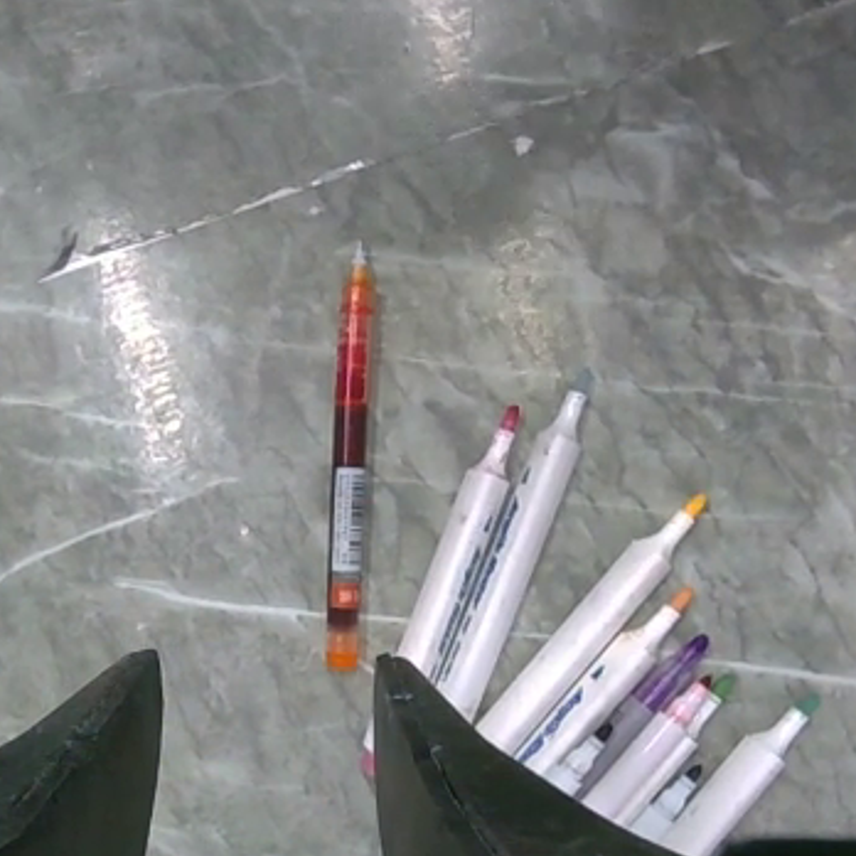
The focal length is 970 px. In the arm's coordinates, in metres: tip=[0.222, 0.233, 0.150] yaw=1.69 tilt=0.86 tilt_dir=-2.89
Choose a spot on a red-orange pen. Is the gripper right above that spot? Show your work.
Red-orange pen: at (345, 466)
Going straight down, the gripper lands at: (354, 613)
Error right in the picture ≈ -0.002 m
Error up in the picture ≈ 0.042 m
Picture right, in the arm's axes = (cos(yaw), sin(yaw)) = (cos(1.69), sin(1.69)) = (-0.119, 0.993)
Picture up, in the arm's axes = (-sin(yaw), cos(yaw)) = (-0.993, -0.119)
Move = error right × picture right + error up × picture up = -0.002 × (-0.119, 0.993) + 0.042 × (-0.993, -0.119) = (-0.041, -0.007) m
Target = tip + move = (0.222, 0.233) + (-0.041, -0.007) = (0.181, 0.226) m
Length of the move = √((-0.041)² + (-0.007)²) = 0.042 m
Lined up (within 0.02 m)? 0.042 ≥ 0.02, so no
